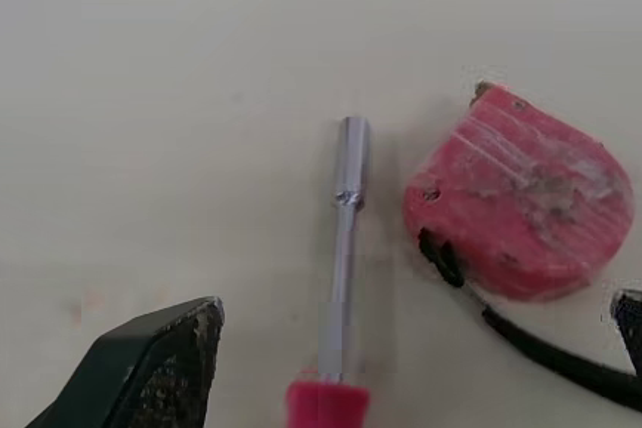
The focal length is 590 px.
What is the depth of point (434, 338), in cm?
14.7
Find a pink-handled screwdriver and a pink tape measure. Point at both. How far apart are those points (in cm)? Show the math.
Pink-handled screwdriver: at (333, 359), depth ≈ 13.8 cm
Pink tape measure: at (519, 211), depth ≈ 15.5 cm
Gap across the image ≈ 6.0 cm
Depth gap = 15.5 − 13.8 = 1.7 cm
Total distance = √(gap across the image² + depth gap²) = √(6.0² + 1.7²) = 6.2 cm
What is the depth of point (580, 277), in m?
0.151
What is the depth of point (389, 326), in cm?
14.7
